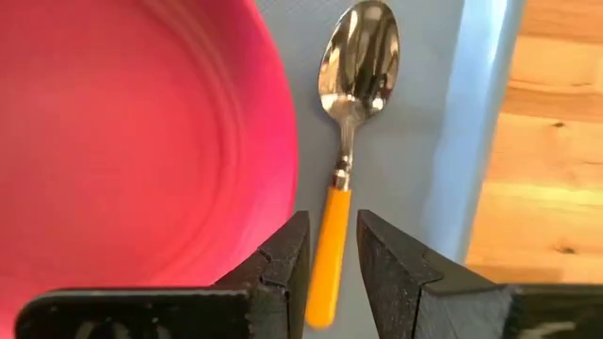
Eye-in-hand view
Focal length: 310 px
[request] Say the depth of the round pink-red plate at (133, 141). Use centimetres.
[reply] roughly 16.4 centimetres
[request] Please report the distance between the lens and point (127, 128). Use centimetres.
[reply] roughly 16.3 centimetres
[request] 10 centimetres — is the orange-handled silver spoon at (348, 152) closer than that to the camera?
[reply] no
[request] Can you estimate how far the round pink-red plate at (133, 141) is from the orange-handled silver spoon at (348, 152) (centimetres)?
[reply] roughly 11.7 centimetres
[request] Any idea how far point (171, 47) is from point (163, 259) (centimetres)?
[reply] roughly 11.8 centimetres
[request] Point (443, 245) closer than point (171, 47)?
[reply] no
